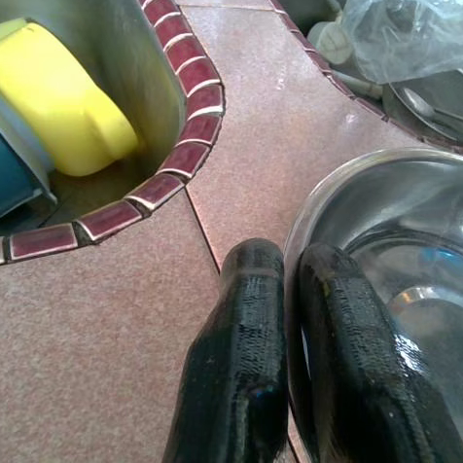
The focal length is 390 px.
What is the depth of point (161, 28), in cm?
20.8
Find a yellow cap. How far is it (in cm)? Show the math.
Position in the image: (83, 129)
Endpoints: (30, 125), (89, 77)
Size in pixels = sqrt((89 - 30)^2 + (125 - 77)^2) = 76 px
Real size ≈ 4.9 cm
Depth = focal length * real size / size in pixels = 390 * 4.9 / 76 = 25.1 cm
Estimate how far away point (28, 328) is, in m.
0.105
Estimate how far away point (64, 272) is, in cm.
11.5
